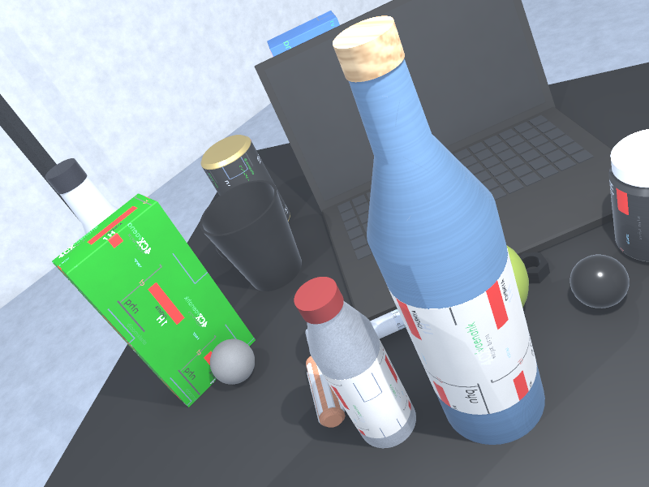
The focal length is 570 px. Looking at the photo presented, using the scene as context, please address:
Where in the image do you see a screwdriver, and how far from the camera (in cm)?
(324, 396), 47.4 cm

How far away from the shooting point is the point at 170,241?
49.8 centimetres

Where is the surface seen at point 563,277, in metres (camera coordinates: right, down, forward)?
(0.209, 0.030, 0.499)

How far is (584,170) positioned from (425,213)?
35.4 cm

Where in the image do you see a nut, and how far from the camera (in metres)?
(538,263), 0.515 metres

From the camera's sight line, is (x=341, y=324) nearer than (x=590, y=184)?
Yes

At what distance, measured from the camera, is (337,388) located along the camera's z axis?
402 mm

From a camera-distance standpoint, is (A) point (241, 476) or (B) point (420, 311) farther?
(A) point (241, 476)

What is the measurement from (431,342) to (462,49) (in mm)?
425

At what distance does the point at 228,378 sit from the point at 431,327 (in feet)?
0.842

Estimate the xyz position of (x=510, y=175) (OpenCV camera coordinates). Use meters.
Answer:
(0.199, -0.072, 0.610)

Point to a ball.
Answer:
[232, 361]

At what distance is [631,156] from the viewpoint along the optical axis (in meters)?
0.438

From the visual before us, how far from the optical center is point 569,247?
0.523m

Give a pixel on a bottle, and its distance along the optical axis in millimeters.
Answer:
(355,364), 382 millimeters

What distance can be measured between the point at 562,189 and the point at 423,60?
21.8cm

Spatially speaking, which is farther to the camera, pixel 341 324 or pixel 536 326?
pixel 536 326

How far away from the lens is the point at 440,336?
342 mm

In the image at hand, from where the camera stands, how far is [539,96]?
0.673 m

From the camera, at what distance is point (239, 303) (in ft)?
2.120

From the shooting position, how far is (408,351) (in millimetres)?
505
